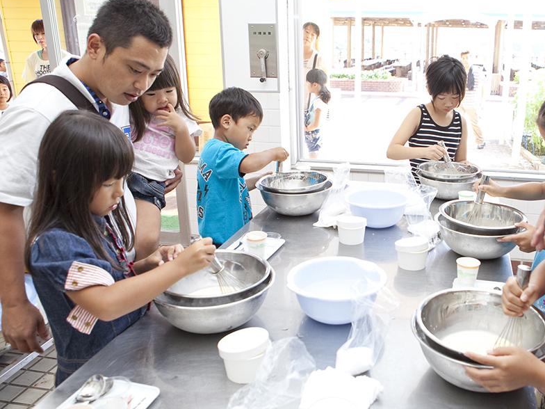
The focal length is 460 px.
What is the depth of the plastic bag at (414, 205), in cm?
205.7
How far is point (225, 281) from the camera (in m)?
1.420
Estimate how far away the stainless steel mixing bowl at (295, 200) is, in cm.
209.8
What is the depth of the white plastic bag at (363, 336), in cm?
114.2
